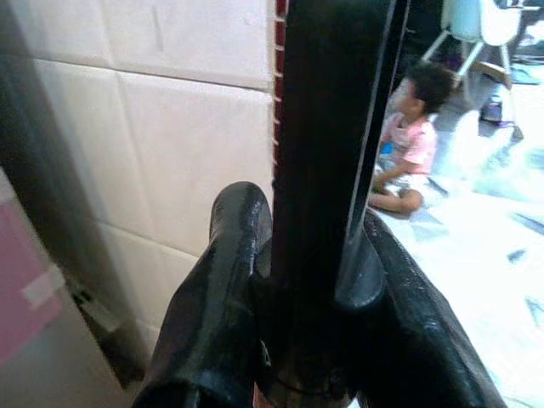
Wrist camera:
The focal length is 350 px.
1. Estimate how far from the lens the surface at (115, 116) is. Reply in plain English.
From the viewpoint of this photo, the surface at (115, 116) is 16.4 inches away.
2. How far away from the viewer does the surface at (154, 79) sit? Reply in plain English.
In camera coordinates, the surface at (154, 79) has a depth of 14.2 inches.
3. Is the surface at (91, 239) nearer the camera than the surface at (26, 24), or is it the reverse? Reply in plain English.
Between the surface at (91, 239) and the surface at (26, 24), the one closer to the camera is the surface at (26, 24).
